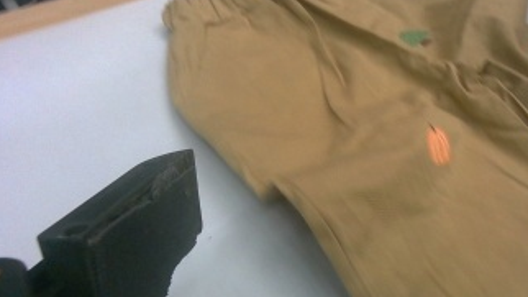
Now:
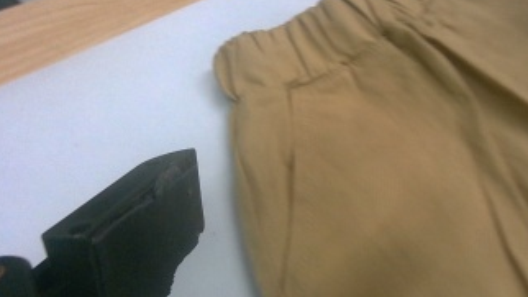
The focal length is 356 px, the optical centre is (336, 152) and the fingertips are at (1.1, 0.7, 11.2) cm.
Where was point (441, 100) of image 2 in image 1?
[300, 29]
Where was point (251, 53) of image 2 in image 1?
[184, 5]
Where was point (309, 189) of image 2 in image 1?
[213, 69]
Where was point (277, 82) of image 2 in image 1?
[199, 21]
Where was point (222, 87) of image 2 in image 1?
[165, 25]
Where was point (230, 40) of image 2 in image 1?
out of view
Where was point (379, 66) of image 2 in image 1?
[263, 13]
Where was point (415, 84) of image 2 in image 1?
[284, 21]
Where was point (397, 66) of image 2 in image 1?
[273, 12]
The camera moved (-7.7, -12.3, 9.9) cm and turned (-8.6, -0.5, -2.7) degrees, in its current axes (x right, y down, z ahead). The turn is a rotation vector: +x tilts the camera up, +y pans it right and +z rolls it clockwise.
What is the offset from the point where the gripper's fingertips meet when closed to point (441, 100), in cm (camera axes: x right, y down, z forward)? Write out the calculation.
In image 1: (300, 29)
Lens distortion: small
Corrected for the turn = (300, 29) rotated by (8.6, 0.5, 2.7) degrees = (308, -36)
Disparity in y = -36 - 100 = -136 px
Pixels from centre = -36 - 152 = -188 px
Depth = (focal length × move down - pixels from centre × move ahead) / disparity = (356 × (-12.3) - (-188) × 9.9) / (-136) = (-4378.8 - (-1861.2)) / (-136) = -2517.6 / (-136) = 18.5 cm
Right of the camera = (x - centre x) × depth / focal length = (441 - 336) × 18.5 / 356 = 5.5 cm
Down from the camera = (y - centre y) × depth / focal length = (100 - 152) × 18.5 / 356 = -2.7 cm
From the fingertips = (right, down, depth) - fingertips = (5.5, -2.7, 18.5) - (1.1, 0.7, 11.2) = (4.4, -3.4, 7.3) cm
If I closed now, would that point be between the fingertips? no
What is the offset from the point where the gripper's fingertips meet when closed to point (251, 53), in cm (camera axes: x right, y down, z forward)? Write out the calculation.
In image 1: (184, 5)
Lens distortion: small
Corrected for the turn = (184, 5) rotated by (8.6, 0.5, 2.7) degrees = (185, -69)
Disparity in y = -69 - 53 = -122 px
Pixels from centre = -69 - 152 = -221 px
Depth = (focal length × move down - pixels from centre × move ahead) / disparity = (356 × (-12.3) - (-221) × 9.9) / (-122) = (-4378.8 - (-2187.9)) / (-122) = -2190.9 / (-122) = 18.0 cm
Right of the camera = (x - centre x) × depth / focal length = (251 - 336) × 18.0 / 356 = -4.3 cm
Down from the camera = (y - centre y) × depth / focal length = (53 - 152) × 18.0 / 356 = -5.0 cm
From the fingertips = (right, down, depth) - fingertips = (-4.3, -5.0, 18.0) - (1.1, 0.7, 11.2) = (-5.4, -5.7, 6.8) cm
If I closed now, would that point be between the fingertips? no
